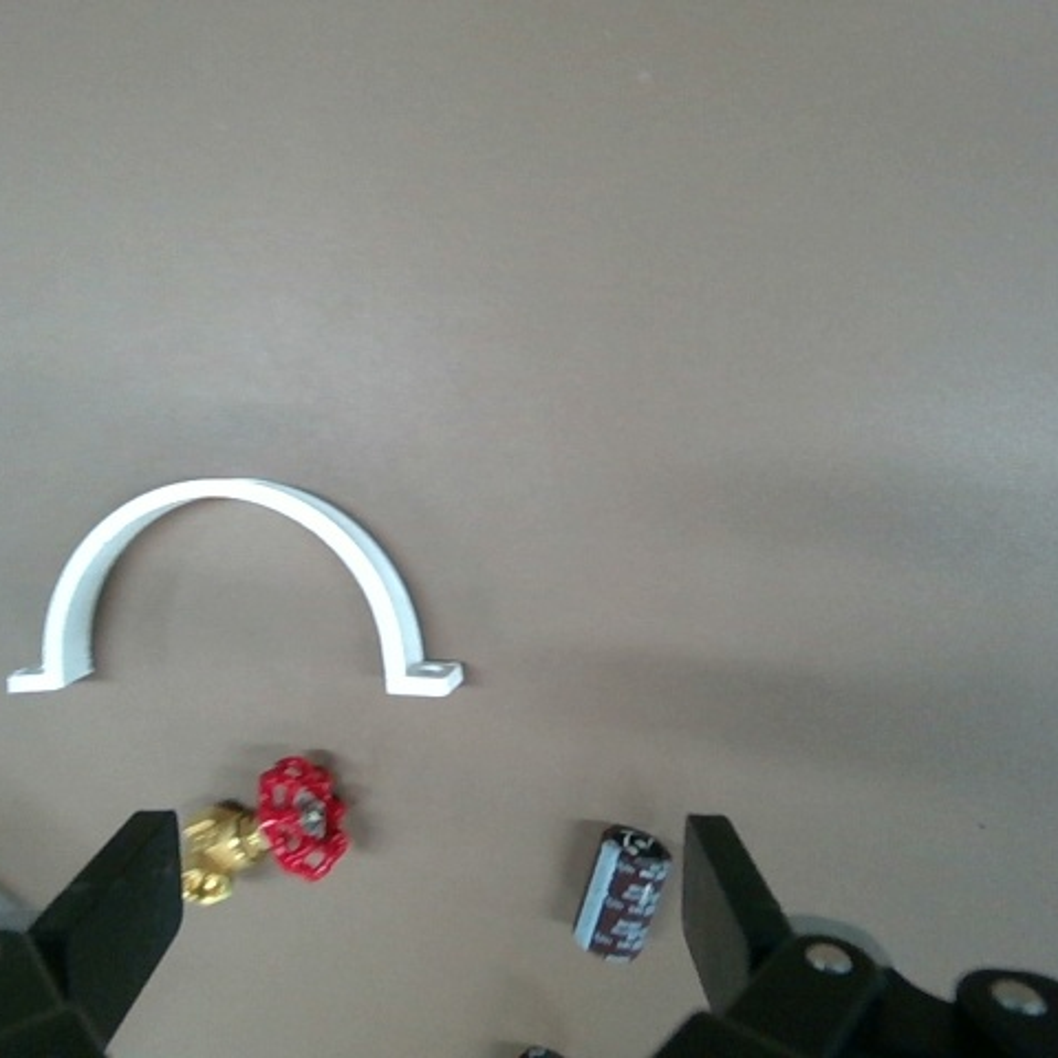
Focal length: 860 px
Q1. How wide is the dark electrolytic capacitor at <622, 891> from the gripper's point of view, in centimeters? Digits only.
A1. 2.8

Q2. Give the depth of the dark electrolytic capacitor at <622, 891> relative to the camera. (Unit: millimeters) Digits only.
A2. 346

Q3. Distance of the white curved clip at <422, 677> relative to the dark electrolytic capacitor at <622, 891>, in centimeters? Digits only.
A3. 11.9

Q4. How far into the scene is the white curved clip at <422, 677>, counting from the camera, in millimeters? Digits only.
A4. 353

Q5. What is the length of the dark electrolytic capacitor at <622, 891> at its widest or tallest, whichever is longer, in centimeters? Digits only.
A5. 5.2

